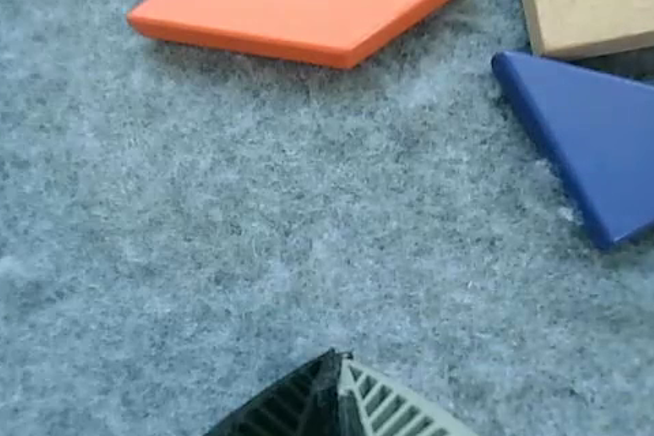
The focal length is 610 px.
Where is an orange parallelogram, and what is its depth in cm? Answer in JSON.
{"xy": [304, 3], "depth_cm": 12.6}
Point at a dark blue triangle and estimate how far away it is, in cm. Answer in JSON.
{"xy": [643, 146], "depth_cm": 12.0}
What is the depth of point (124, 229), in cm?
13.6
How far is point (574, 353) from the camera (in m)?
0.127
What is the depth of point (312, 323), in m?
0.132
